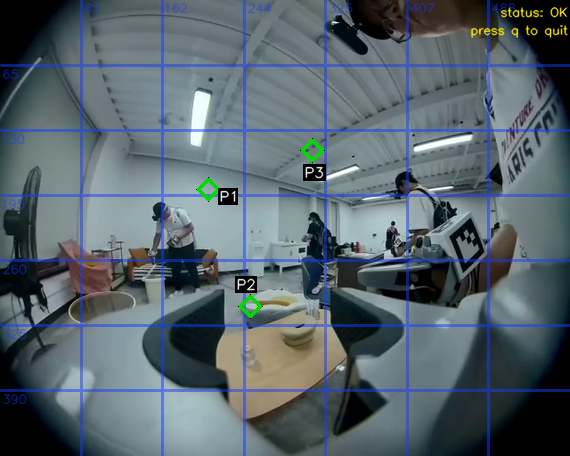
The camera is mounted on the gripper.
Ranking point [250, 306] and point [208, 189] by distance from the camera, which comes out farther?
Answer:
point [208, 189]
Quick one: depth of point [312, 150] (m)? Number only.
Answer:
2.65
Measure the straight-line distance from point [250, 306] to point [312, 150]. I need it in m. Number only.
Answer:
2.98
